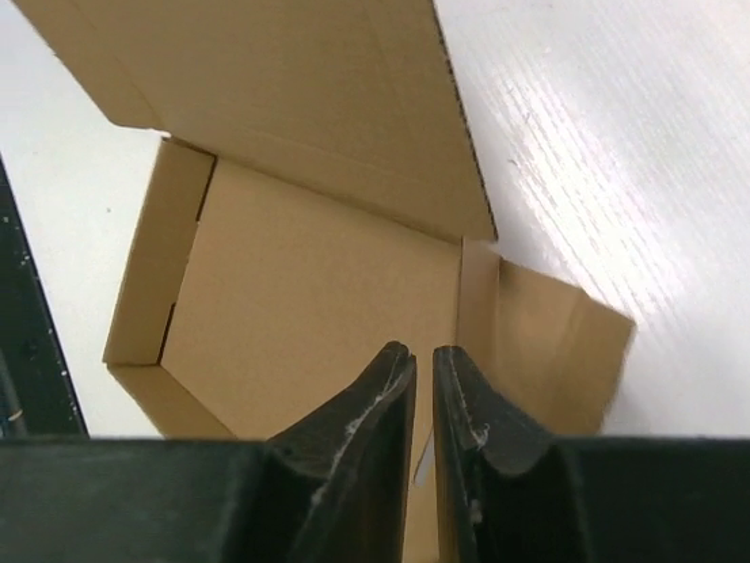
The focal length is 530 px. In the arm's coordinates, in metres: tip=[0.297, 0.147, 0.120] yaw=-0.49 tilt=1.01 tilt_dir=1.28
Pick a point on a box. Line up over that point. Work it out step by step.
Box: pixel (318, 225)
Where the gripper would land: (494, 352)
Error right in the picture ≈ -0.079 m
Error up in the picture ≈ 0.060 m
Picture right, in the arm's axes = (cos(yaw), sin(yaw)) = (cos(-0.49), sin(-0.49)) = (0.882, -0.471)
Picture up, in the arm's axes = (-sin(yaw), cos(yaw)) = (0.471, 0.882)
Move = error right × picture right + error up × picture up = -0.079 × (0.882, -0.471) + 0.060 × (0.471, 0.882) = (-0.041, 0.090) m
Goal = tip + move = (0.297, 0.147) + (-0.041, 0.090) = (0.256, 0.237) m
Distance to move = √((-0.041)² + 0.090²) = 0.099 m
Already lined up (within 0.02 m)? 0.099 ≥ 0.02, so no
